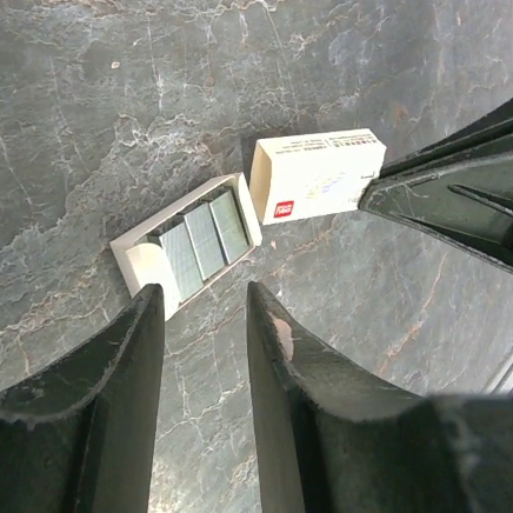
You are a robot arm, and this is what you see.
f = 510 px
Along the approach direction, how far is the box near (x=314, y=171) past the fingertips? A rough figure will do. 0.07 m along the approach axis.
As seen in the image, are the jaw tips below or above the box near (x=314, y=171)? The jaw tips appear below the box near (x=314, y=171) in the image.
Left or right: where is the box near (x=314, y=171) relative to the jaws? I'm going with right.
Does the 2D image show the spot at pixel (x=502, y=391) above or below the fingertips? In the 2D image, the spot at pixel (x=502, y=391) is below the fingertips.
